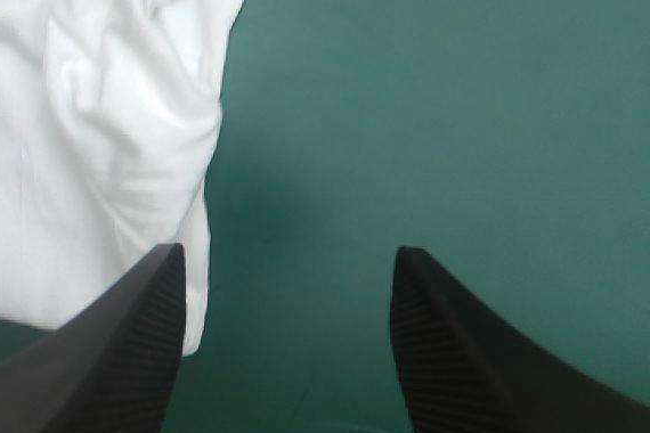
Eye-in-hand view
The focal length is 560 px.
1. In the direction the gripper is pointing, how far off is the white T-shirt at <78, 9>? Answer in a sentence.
I'd say 14.0 centimeters.
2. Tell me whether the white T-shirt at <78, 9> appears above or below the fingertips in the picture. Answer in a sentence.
In the picture, the white T-shirt at <78, 9> is above the fingertips.
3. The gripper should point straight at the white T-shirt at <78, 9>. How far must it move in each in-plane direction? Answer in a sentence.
Move 8.9 centimeters left and 3.9 centimeters up.
